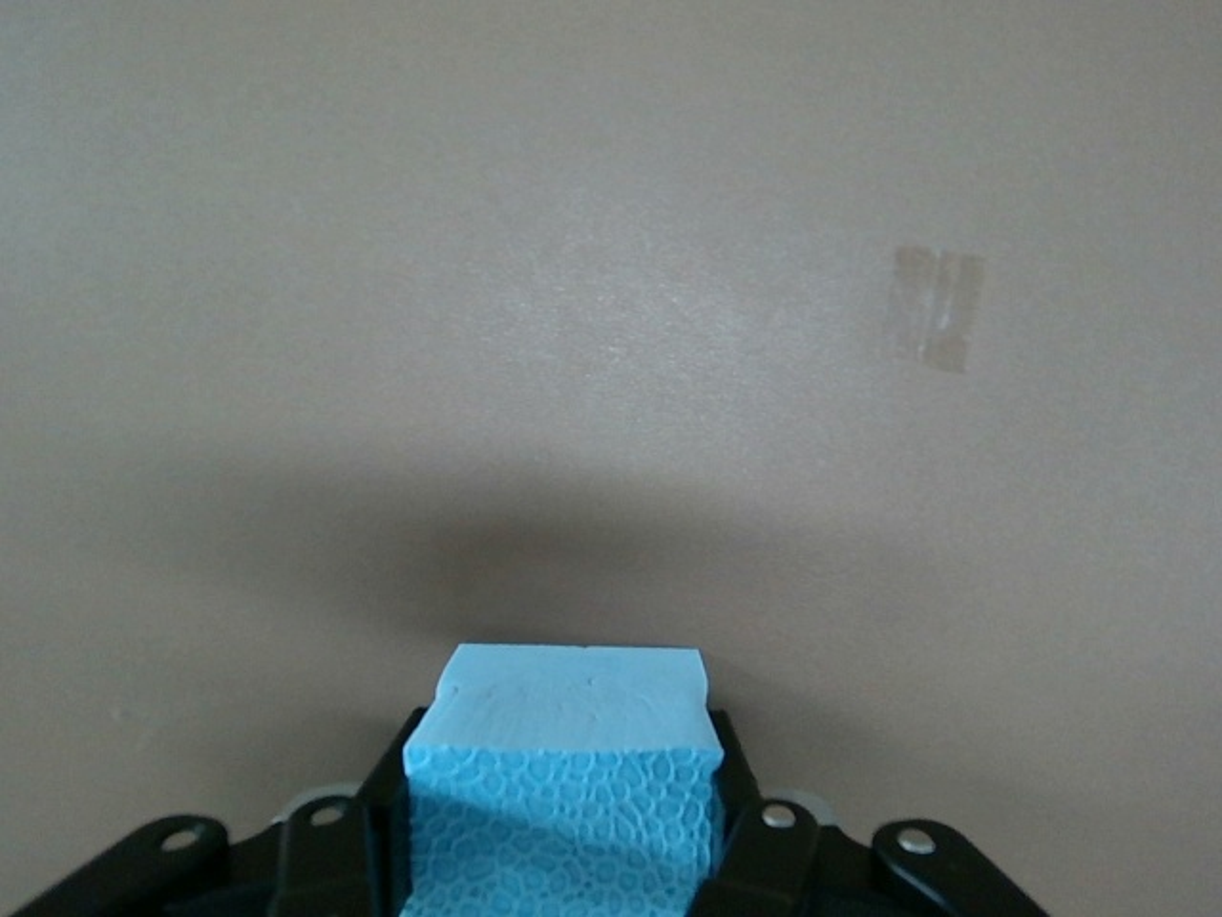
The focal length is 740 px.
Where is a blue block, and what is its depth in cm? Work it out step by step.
Position in the image: (562, 763)
Edge pixels: (409, 780), (711, 780)
Span in the image = 711 - 409 = 302 px
Physical span ~ 5.3 cm
Depth = focal length * physical span / span in the image = 740 * 5.3 / 302 = 13.0 cm
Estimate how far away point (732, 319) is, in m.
0.171
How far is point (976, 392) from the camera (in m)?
0.174
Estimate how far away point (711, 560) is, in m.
0.175
